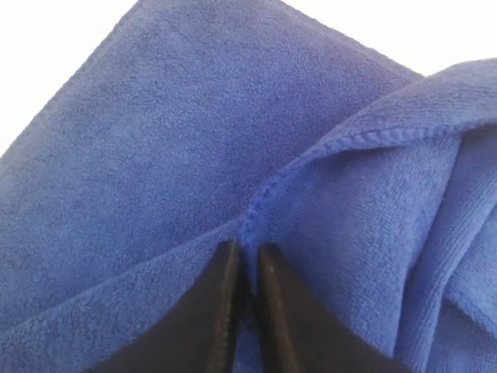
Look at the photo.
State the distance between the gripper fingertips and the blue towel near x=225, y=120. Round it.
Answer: 0.07 meters.
